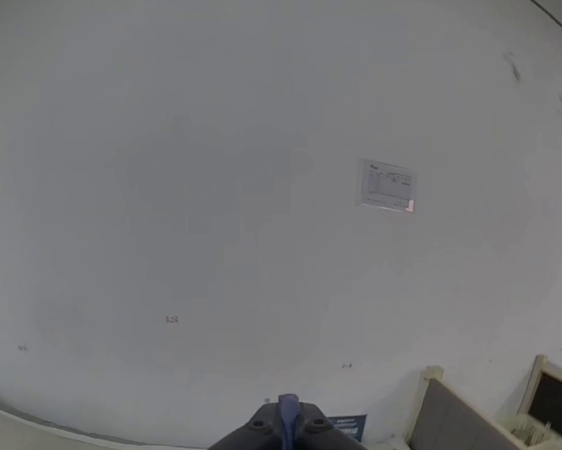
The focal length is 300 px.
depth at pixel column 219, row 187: 91.9 centimetres.
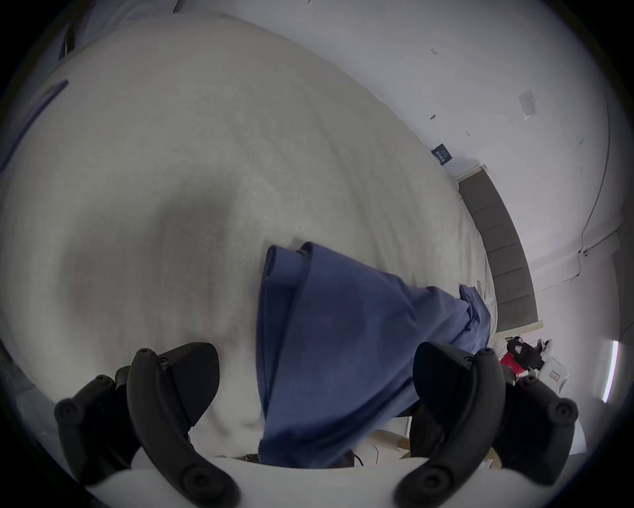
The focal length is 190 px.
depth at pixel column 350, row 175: 16.7 centimetres.
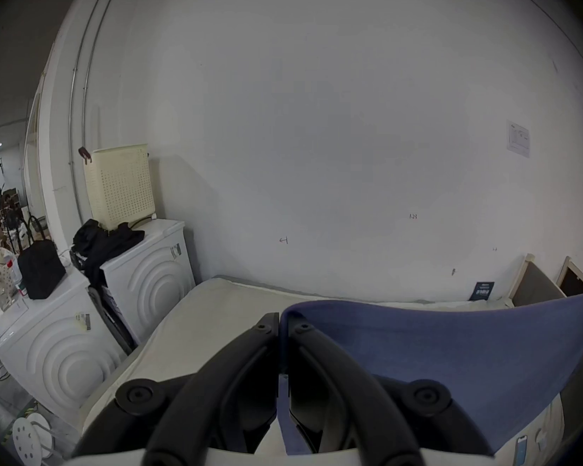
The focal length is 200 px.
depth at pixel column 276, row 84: 78.4 centimetres.
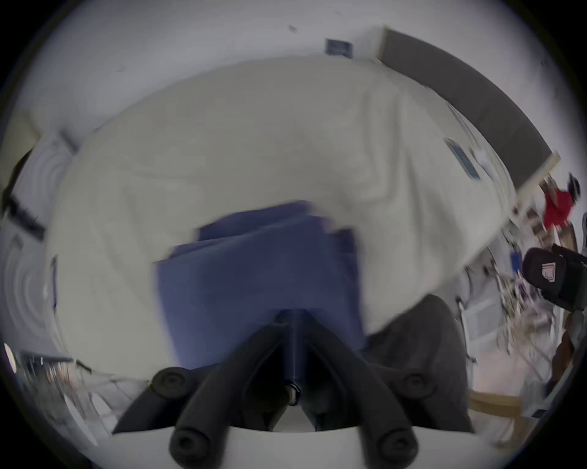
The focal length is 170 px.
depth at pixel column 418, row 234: 24.6 centimetres.
